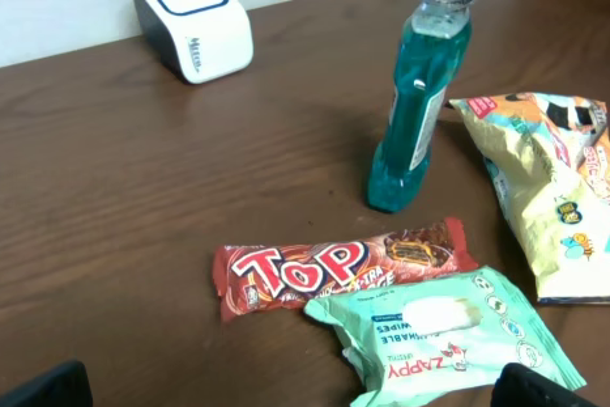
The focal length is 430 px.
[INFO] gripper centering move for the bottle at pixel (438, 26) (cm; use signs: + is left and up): [-8.3, +7.4]
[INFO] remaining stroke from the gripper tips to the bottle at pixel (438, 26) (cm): 18.8
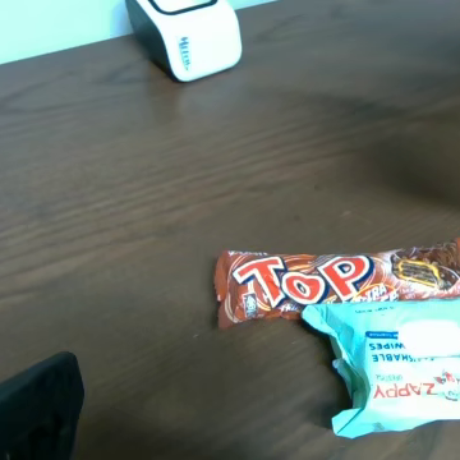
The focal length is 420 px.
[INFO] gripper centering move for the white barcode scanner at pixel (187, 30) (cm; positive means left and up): [+8.9, +7.1]
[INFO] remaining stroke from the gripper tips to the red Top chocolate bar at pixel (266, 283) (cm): 14.6
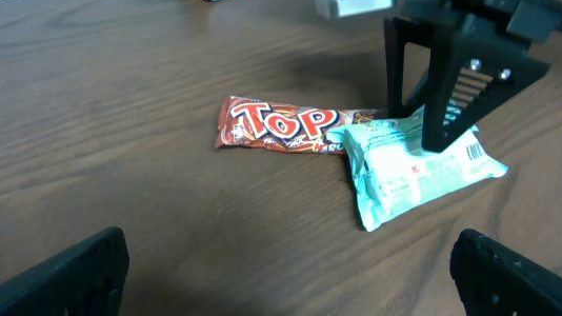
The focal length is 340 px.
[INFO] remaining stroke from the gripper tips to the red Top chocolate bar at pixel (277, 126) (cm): 17.6
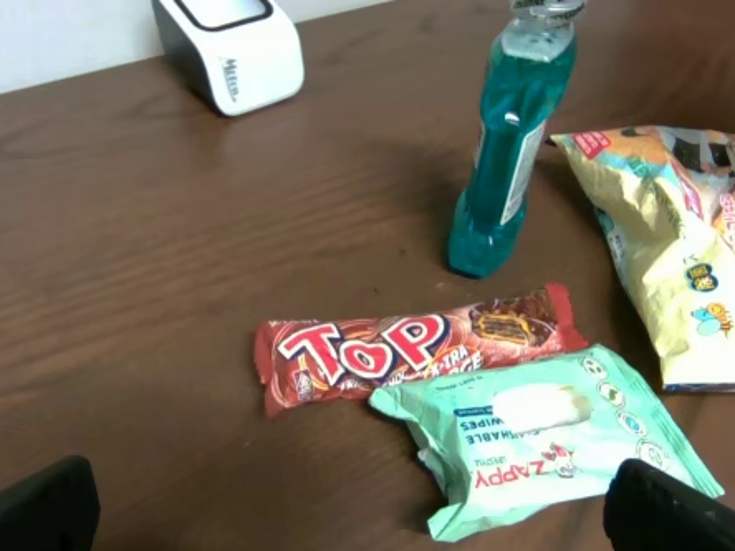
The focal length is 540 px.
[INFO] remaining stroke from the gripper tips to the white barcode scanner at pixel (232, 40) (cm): 39.2
